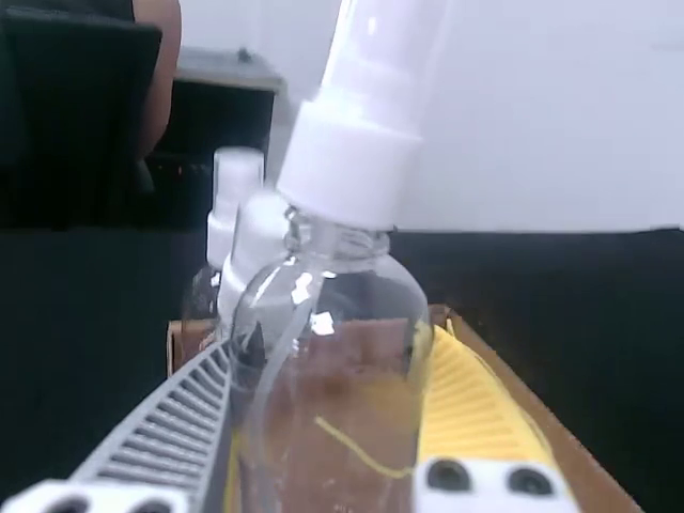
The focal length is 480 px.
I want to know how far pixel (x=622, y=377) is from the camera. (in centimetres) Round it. 35
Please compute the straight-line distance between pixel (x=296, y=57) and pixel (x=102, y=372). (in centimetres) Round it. 142
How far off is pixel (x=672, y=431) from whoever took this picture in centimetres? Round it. 31
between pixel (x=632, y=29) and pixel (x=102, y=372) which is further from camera pixel (x=632, y=29)
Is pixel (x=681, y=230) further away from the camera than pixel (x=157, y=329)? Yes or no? Yes
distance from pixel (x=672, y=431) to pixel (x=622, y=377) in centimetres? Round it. 5
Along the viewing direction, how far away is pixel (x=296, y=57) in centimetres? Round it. 153
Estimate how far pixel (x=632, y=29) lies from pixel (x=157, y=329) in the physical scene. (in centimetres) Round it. 81
